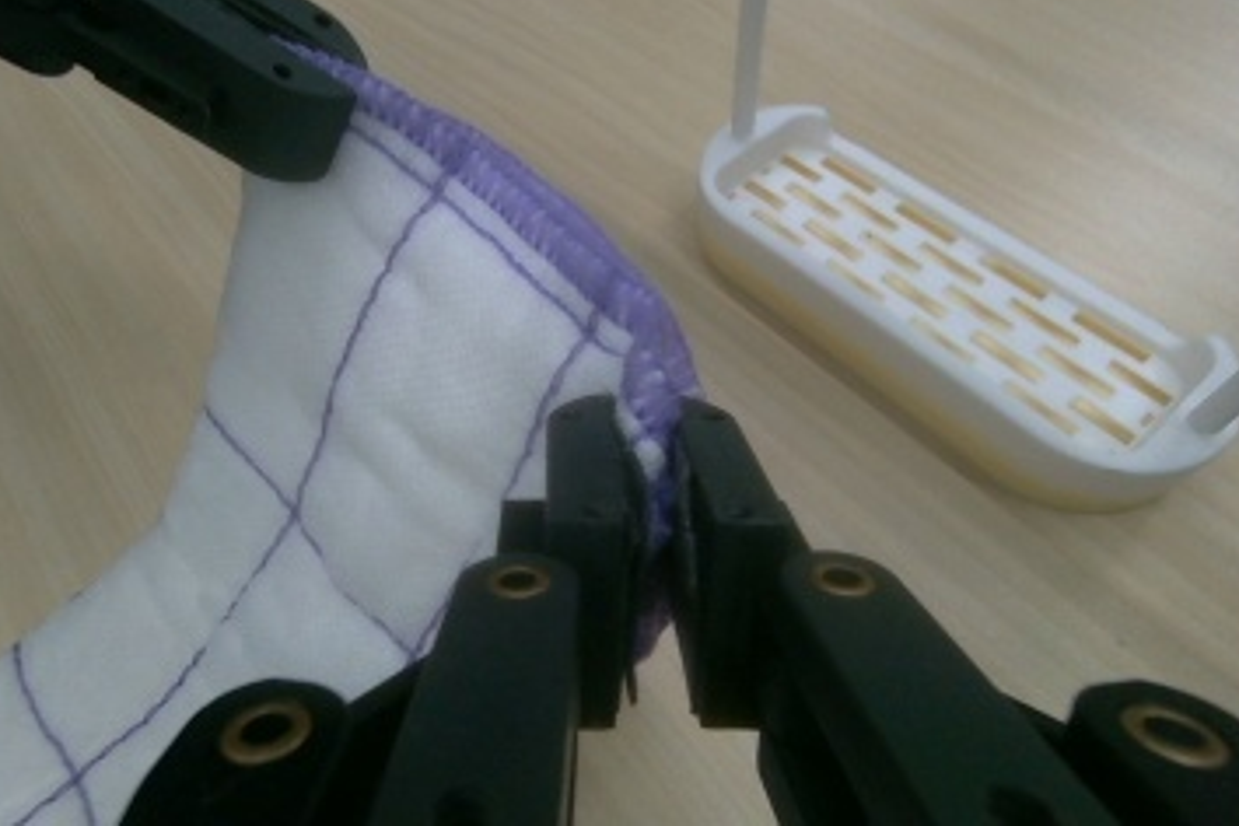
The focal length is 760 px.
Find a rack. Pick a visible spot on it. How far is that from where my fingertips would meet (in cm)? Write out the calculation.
Where the fingertips would meet: pixel (622, 450), depth ≈ 11.2 cm
Rack: pixel (957, 320), depth ≈ 22.7 cm
Ahead = object depth − fingertip depth = 22.7 − 11.2 = 11.5 cm
Right of the fingertips ≈ 10.9 cm
Down from the fingertips ≈ -3.2 cm
Distance = √(ahead² + right² + down²) = √(11.5² + 10.9² + (-3.2)²) = 16.2 cm
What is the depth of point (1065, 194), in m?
0.264
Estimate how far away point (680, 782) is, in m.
0.181
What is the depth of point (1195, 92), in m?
0.284
